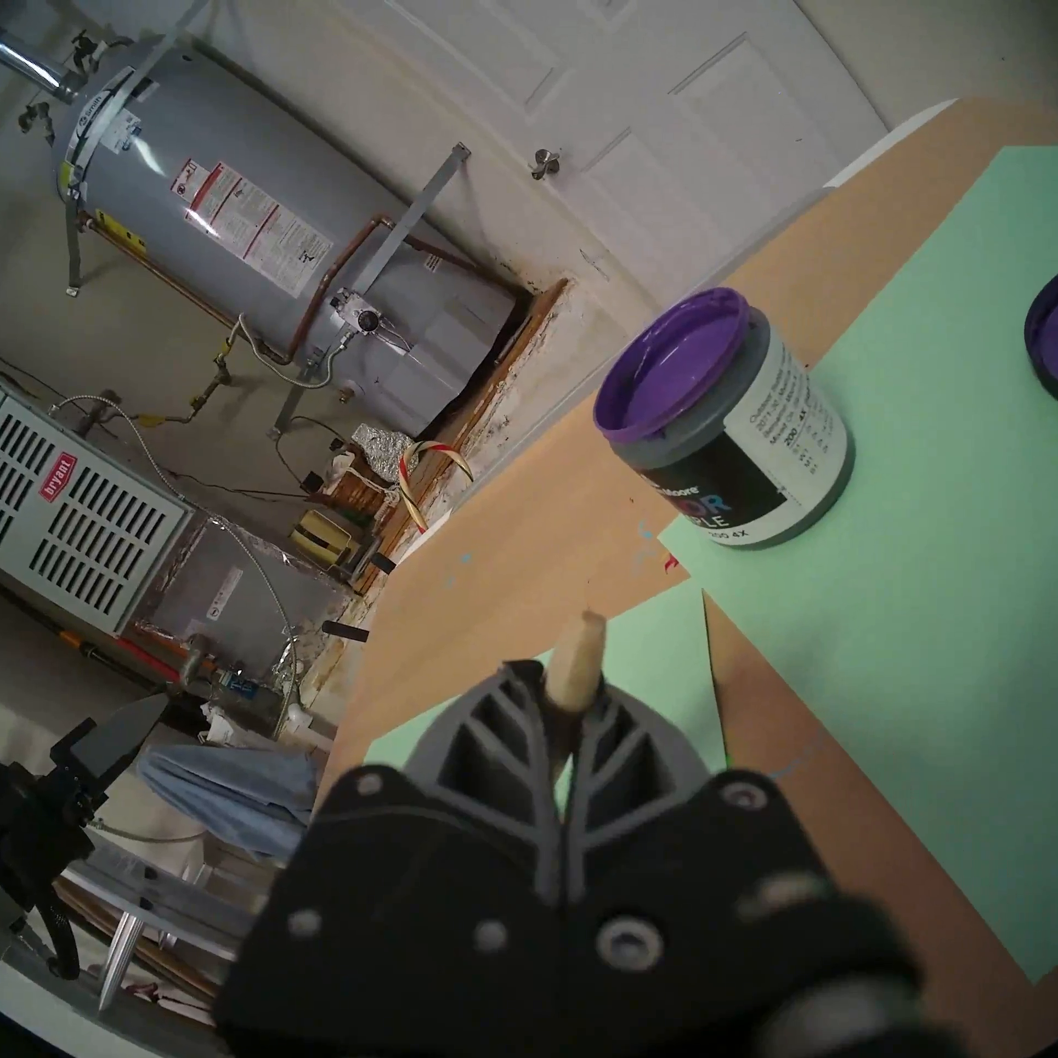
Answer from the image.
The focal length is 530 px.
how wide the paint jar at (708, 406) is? 6.5 cm
